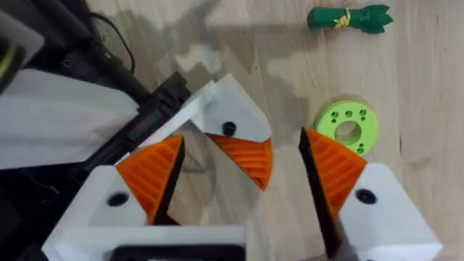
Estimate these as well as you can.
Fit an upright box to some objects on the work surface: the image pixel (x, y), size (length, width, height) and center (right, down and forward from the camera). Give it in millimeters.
- lime green plastic ring: [363, 138]; [90, 62, 21]; [167, -11, 379] mm

